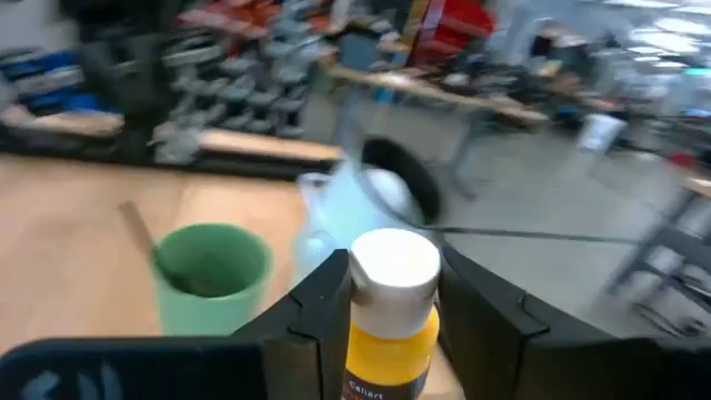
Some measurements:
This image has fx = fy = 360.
(1) I'd like to know which is nearer the camera: the point at column 253, row 21 or the point at column 114, row 159.
Solution: The point at column 114, row 159
(2) the point at column 544, row 199 further from lens than the point at column 579, row 248
(Y/N)
Solution: Y
(3) Depth of the point at column 616, row 199 from the viewer in m?
Solution: 4.0 meters
(4) Depth estimate for the point at column 403, row 177, please. Use m.
Solution: 0.4 meters
(5) distance from the point at column 114, row 159 to the point at column 544, row 199 in m?
Solution: 3.6 meters
(6) how far away is the point at column 616, row 199 from the point at column 253, row 21
Use m.
Solution: 4.1 meters
